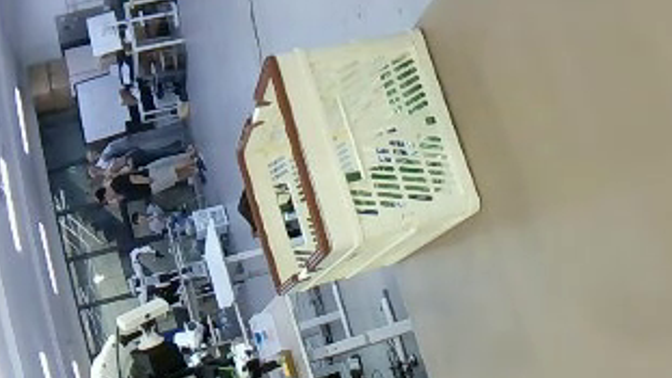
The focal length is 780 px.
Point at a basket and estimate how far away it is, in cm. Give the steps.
Pixel: (353, 165)
Edge pixels: (317, 50), (383, 265)
Apparent span = √((383 - 317)² + (265 - 50)²) = 225 px
True span ≈ 28.4 cm
Depth = focal length · true span / apparent span = 780 · 28.4 / 225 = 98.5 cm
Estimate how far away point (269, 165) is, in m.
1.19
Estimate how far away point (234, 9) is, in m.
5.08
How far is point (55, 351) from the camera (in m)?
5.24
